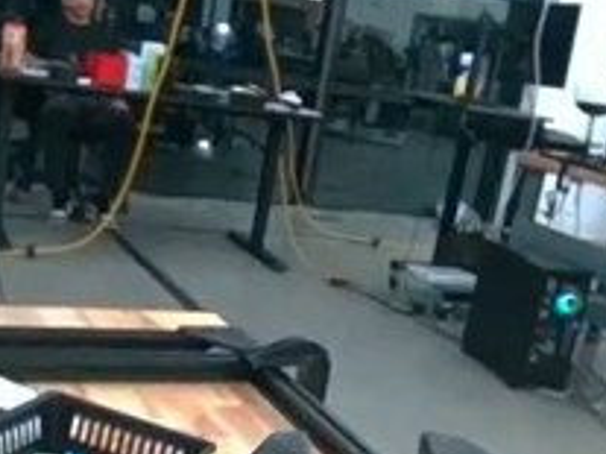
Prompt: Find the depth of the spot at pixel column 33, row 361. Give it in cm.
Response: Looks like 71 centimeters.

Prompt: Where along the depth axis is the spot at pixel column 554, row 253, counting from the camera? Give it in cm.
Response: About 360 centimeters from the camera.

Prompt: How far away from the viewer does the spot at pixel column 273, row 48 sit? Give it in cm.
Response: Looks like 516 centimeters.

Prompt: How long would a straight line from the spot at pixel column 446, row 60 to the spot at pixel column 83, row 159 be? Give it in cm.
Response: Approximately 218 centimeters.

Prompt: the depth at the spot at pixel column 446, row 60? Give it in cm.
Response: Its depth is about 556 centimeters.

